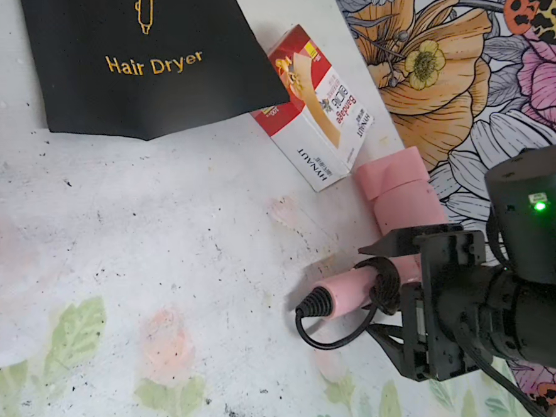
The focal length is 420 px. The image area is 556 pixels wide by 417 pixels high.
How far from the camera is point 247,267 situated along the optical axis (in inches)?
14.14

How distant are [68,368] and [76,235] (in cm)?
8.0

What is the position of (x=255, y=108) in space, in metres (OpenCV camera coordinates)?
(-0.023, -0.082, 0.375)

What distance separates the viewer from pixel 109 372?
0.820 ft

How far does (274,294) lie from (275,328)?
2.8cm

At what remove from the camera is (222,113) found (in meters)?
0.363

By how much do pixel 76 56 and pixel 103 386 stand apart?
0.225m

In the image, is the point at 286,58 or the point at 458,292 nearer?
the point at 458,292

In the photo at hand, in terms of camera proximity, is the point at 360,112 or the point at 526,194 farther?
the point at 360,112

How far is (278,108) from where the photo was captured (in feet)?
1.372

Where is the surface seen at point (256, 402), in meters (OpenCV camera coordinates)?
(-0.019, 0.137, 0.317)

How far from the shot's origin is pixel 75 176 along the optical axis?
0.281 meters

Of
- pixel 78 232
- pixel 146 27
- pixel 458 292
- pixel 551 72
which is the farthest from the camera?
pixel 551 72

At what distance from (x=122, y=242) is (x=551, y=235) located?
0.257 meters

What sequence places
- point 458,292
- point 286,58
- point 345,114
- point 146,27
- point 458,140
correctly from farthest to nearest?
point 458,140 > point 345,114 > point 286,58 > point 146,27 > point 458,292

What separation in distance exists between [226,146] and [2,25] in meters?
0.200

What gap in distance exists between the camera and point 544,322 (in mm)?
275

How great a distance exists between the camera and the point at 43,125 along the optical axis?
0.912ft

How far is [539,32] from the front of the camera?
1.966ft

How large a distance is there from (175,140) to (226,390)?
19.3 cm

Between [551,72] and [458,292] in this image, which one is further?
[551,72]

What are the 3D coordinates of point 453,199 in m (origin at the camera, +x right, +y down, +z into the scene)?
(0.262, -0.012, 0.702)

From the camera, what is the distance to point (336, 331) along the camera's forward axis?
1.331ft
